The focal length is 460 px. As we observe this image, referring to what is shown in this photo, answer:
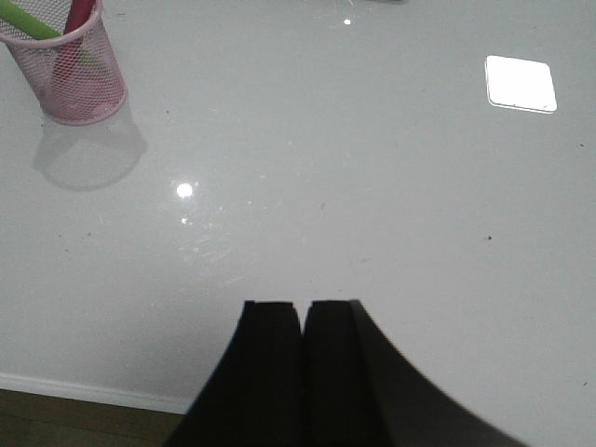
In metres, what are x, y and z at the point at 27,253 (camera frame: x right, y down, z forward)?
(-0.217, 0.033, 0.375)

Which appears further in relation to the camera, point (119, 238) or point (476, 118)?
point (476, 118)

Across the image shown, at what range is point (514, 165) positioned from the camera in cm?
45.3

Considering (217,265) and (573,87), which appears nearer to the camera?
(217,265)

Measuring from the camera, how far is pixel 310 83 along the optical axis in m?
0.490

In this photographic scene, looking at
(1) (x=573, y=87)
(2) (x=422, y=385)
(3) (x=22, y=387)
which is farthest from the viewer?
(1) (x=573, y=87)

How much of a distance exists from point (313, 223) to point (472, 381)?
175 millimetres

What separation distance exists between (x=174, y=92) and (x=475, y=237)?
0.324 metres

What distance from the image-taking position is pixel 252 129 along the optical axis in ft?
1.488

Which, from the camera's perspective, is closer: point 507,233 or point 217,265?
point 217,265

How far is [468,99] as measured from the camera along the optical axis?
19.40 inches

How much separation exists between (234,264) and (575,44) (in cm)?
48.5

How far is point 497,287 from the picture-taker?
387 mm

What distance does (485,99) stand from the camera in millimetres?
494

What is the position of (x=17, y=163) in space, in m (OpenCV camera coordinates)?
(-0.250, -0.044, 0.417)

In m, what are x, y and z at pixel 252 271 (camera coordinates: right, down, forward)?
(-0.035, 0.049, 0.380)

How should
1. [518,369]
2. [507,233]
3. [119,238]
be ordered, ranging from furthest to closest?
1. [507,233]
2. [119,238]
3. [518,369]

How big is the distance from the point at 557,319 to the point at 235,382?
0.373 metres

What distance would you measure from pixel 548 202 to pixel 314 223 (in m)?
0.222

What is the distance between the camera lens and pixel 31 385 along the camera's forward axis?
327 mm

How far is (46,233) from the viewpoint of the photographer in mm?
385

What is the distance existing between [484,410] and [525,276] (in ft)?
0.396

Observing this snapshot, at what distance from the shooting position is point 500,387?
34.6 cm
